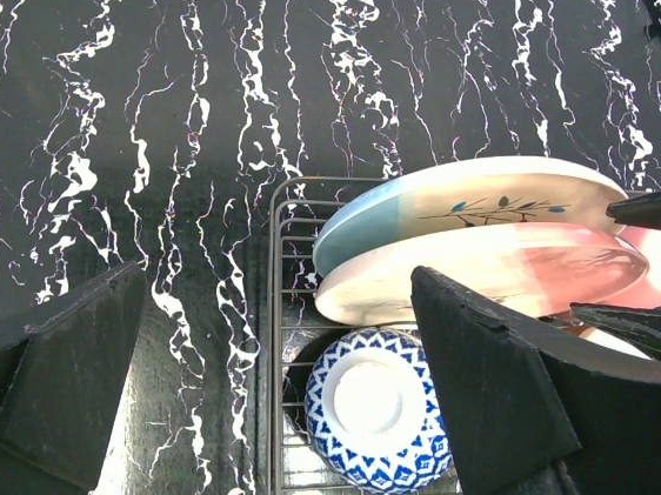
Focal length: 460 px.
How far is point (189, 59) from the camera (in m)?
0.461
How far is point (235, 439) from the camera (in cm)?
36.5
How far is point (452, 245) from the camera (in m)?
0.237
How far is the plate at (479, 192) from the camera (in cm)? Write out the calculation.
Actual size ≈ 16.8 cm
Edges: (323, 228), (616, 185)
Size in the image = √((616 - 323)² + (228 - 185)²) = 296 px
Distance = focal length · actual size / size in the image = 460 · 16.8 / 296 = 26.1 cm
